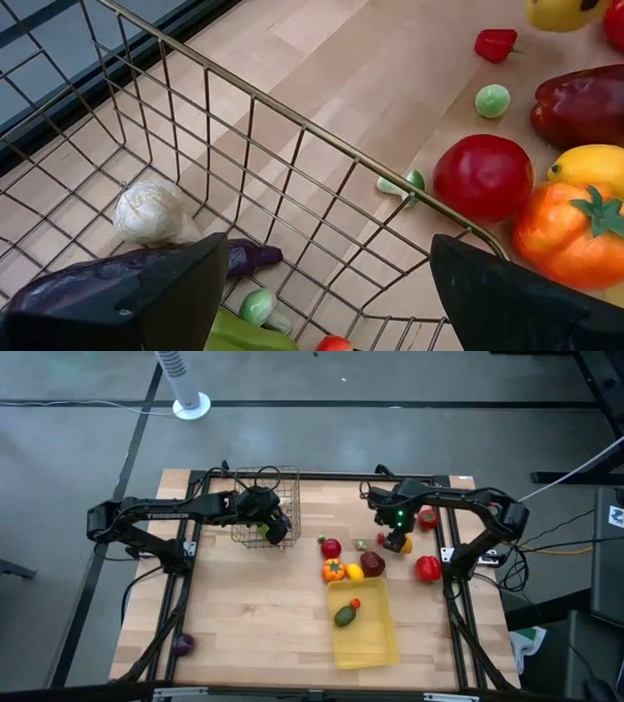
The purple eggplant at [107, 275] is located 15.7 cm from the end effector's fingertips.
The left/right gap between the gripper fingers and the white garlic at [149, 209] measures 10.6 cm left.
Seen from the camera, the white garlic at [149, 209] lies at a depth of 21.7 cm.
